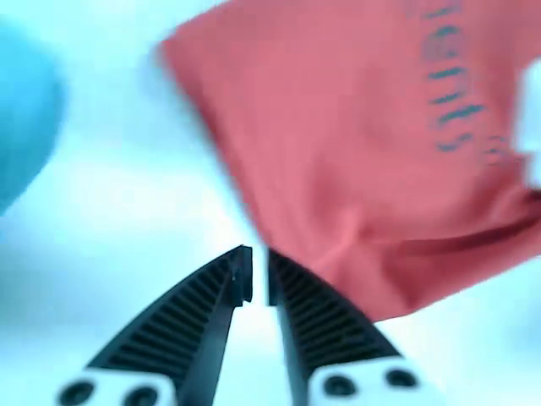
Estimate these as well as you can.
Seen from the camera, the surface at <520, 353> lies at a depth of 8 in.
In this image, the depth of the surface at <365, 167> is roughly 6 in.
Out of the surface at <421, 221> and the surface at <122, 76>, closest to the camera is the surface at <122, 76>.
